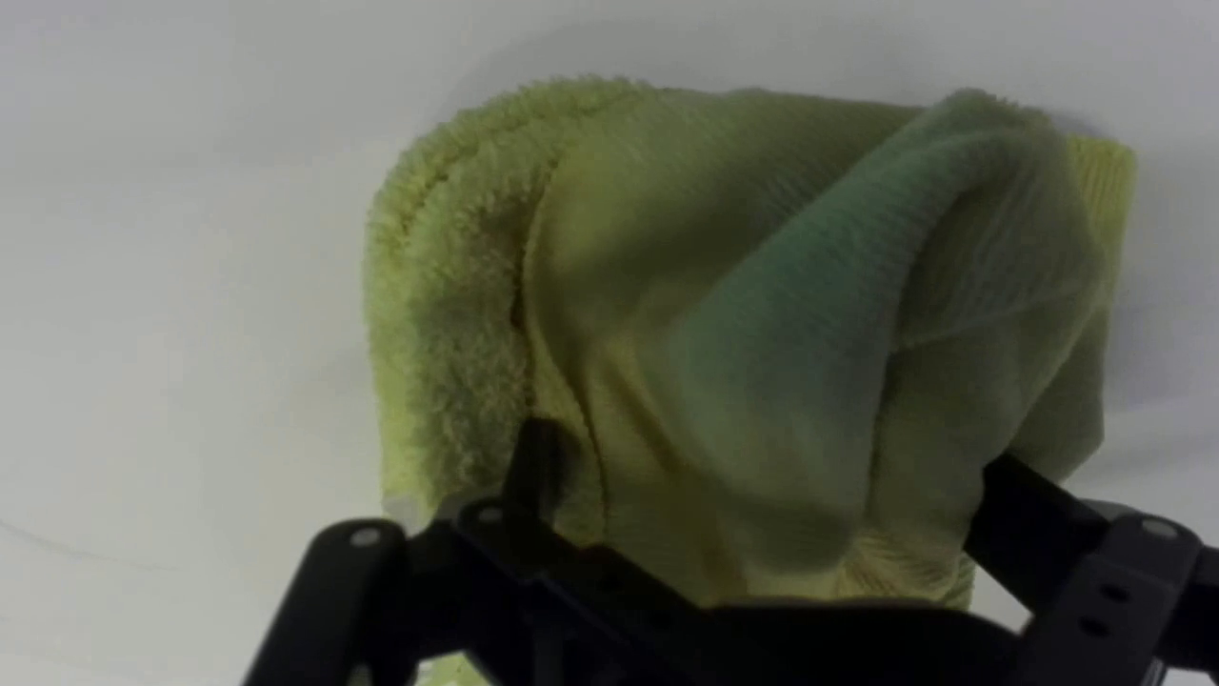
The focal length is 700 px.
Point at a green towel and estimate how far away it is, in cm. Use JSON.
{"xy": [789, 399], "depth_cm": 12.7}
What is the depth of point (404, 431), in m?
0.151
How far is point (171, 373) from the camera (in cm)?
19.0
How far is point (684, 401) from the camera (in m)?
0.137
